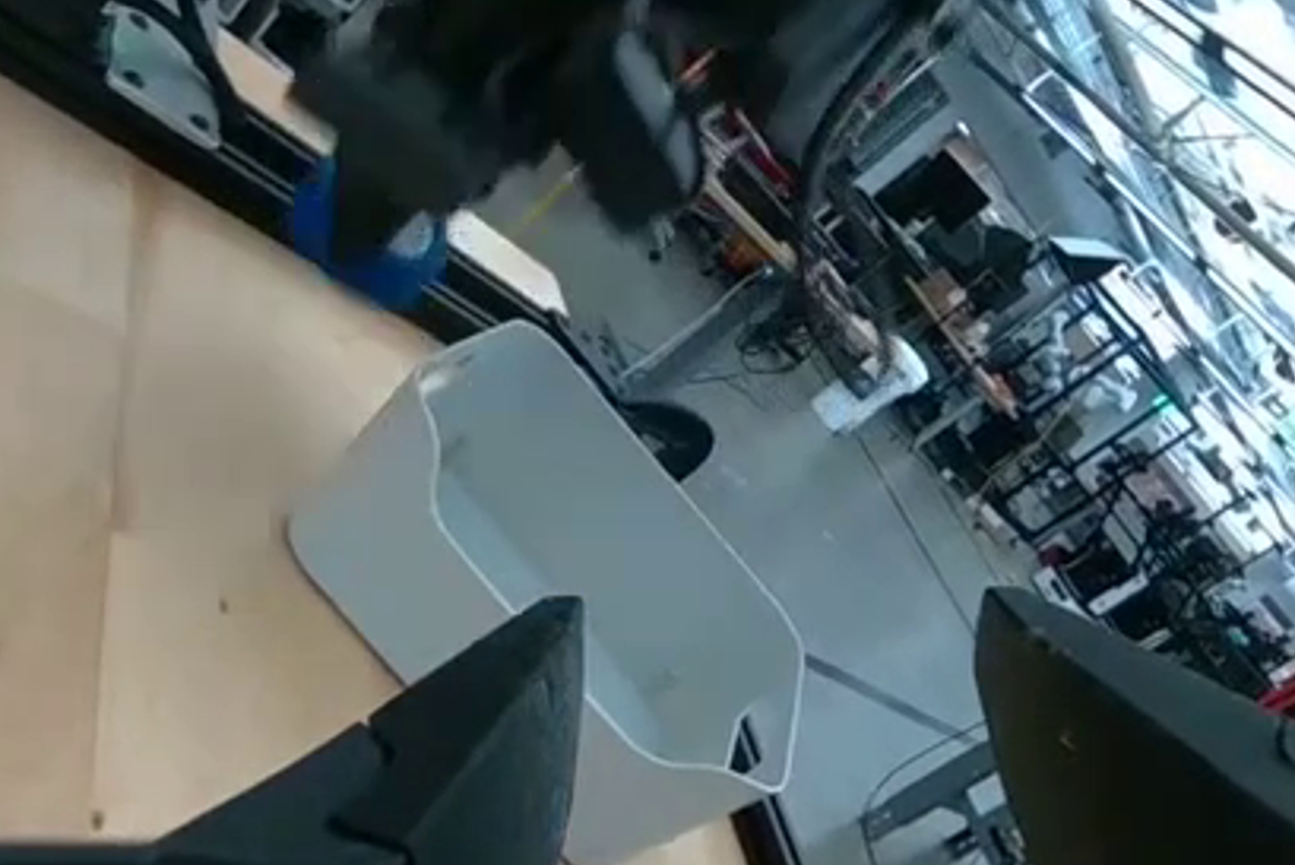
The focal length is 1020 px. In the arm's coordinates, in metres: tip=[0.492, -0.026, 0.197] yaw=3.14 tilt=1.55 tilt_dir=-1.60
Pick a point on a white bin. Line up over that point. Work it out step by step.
White bin: at (495, 502)
Where the gripper would land: below the picture
Error right in the picture ≈ 0.036 m
Error up in the picture ≈ 0.333 m
Picture right, in the arm's axes = (cos(yaw), sin(yaw)) = (cos(3.14), sin(3.14)) = (-1.000, 0.002)
Picture up, in the arm's axes = (-sin(yaw), cos(yaw)) = (-0.002, -1.000)
Move = error right × picture right + error up × picture up = 0.036 × (-1.000, 0.002) + 0.333 × (-0.002, -1.000) = (-0.037, -0.333) m
New position = tip + move = (0.492, -0.026) + (-0.037, -0.333) = (0.455, -0.359) m
Length of the move = √((-0.037)² + (-0.333)²) = 0.335 m
Lined up to begin with (within 0.02 m)? 0.335 ≥ 0.02, so no
